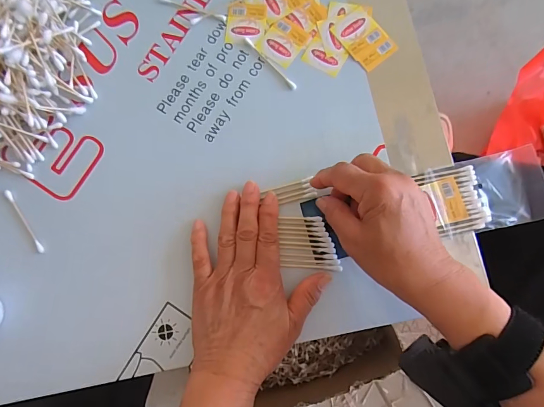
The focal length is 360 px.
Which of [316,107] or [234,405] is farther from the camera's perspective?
[316,107]

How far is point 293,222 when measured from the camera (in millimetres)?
337

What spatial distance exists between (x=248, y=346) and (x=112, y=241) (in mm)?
171

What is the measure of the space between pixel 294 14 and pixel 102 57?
0.659ft

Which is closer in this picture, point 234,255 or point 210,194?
point 234,255

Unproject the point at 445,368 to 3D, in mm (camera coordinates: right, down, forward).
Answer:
(122, 116, 253)

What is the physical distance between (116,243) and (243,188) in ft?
0.45

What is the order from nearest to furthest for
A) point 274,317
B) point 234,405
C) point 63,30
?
1. point 234,405
2. point 274,317
3. point 63,30

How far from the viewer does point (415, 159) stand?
33.7cm

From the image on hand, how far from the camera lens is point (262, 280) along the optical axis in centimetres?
30.2

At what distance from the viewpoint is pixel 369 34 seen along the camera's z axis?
35.4 cm

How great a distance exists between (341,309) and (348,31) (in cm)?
26.8

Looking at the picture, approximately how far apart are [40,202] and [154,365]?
0.19m

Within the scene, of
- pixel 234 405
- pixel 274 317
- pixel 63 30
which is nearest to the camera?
pixel 234 405

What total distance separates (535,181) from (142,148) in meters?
0.36

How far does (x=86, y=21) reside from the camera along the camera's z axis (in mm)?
365

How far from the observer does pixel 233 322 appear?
0.968ft

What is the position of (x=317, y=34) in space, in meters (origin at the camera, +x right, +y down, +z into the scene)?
(0.045, -0.168, 0.357)

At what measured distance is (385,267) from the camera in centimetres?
25.1

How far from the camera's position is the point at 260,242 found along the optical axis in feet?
1.04

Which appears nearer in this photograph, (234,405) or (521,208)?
(234,405)

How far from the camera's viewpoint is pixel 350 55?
1.156 feet

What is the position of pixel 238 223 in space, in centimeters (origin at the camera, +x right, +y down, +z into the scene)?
(-3.0, 1.8, 32.2)
